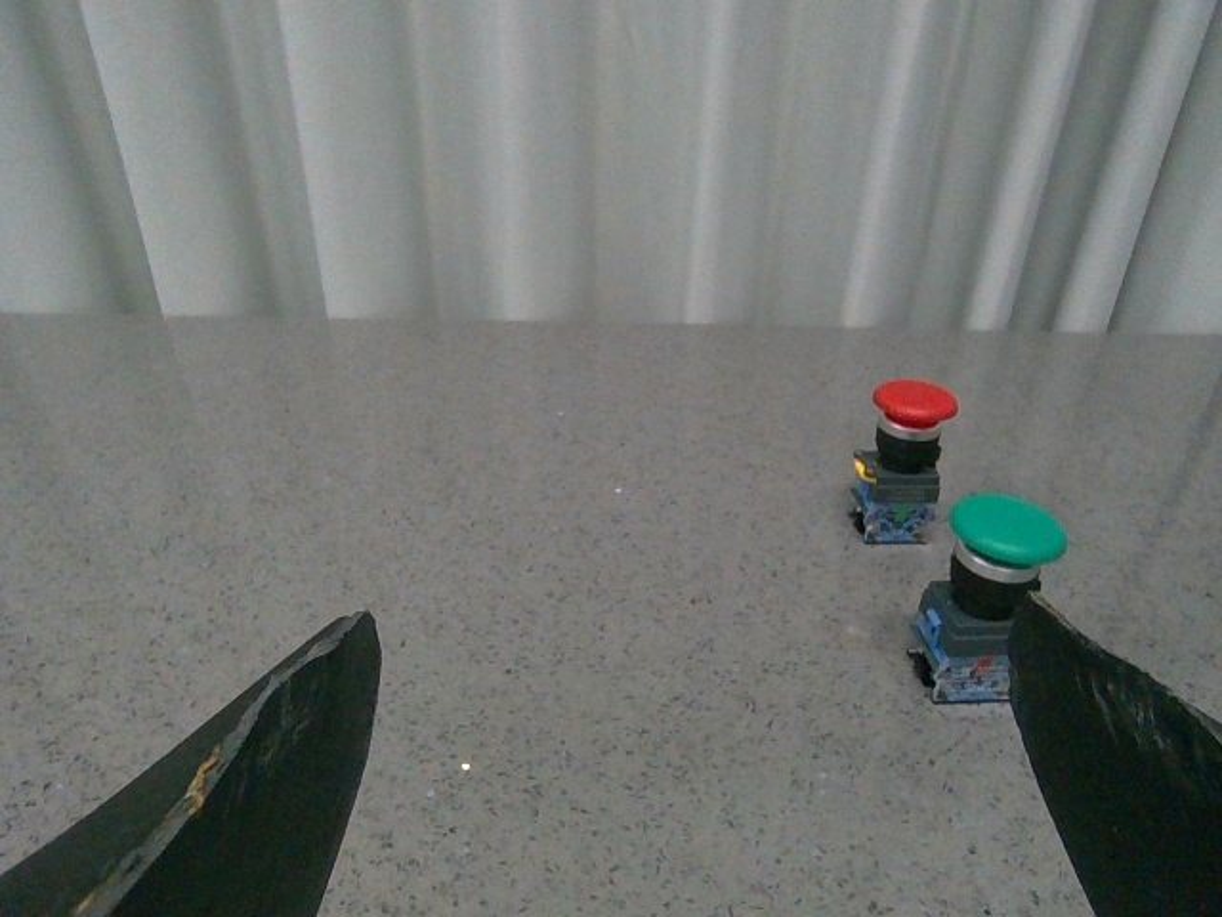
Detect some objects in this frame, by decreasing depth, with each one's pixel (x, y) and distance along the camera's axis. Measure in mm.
1. red push button: [905, 402]; 360 mm
2. green push button: [1012, 532]; 270 mm

